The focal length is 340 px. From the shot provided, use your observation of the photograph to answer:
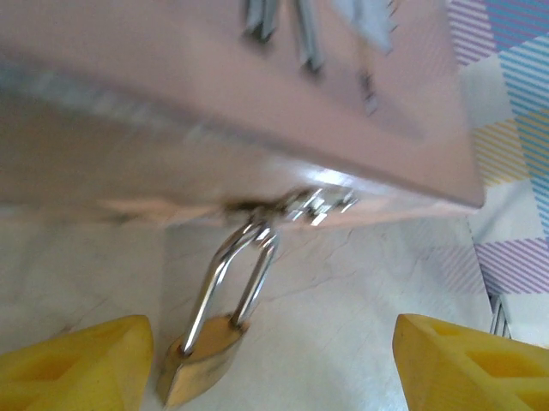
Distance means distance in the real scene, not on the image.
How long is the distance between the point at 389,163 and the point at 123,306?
0.095 m

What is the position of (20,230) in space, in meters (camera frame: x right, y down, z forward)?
(-0.072, 0.007, 0.096)

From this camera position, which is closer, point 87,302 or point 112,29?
point 112,29

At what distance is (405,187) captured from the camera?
0.088 meters

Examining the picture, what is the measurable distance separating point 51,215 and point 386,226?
0.235 m

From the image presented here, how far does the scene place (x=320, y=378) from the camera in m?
0.180

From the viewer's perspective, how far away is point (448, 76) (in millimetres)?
144

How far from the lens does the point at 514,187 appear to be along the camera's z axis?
1.556 ft

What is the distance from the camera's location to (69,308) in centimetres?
10.2

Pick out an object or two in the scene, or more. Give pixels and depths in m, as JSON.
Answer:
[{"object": "clasp", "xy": [296, 204], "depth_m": 0.074}, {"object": "thin silvery shackle", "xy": [236, 274], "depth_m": 0.152}, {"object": "padlock", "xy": [202, 364], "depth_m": 0.105}]

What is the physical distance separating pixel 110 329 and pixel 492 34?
0.551m

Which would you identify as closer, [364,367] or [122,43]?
[122,43]

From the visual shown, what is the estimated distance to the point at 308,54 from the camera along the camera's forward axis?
6.4 cm

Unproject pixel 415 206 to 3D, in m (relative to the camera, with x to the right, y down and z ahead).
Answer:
(0.047, 0.000, 0.109)

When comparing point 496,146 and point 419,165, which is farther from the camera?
point 496,146

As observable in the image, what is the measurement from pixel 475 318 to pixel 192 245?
0.414 m

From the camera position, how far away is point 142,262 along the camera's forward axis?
0.121m

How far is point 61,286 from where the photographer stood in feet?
0.332
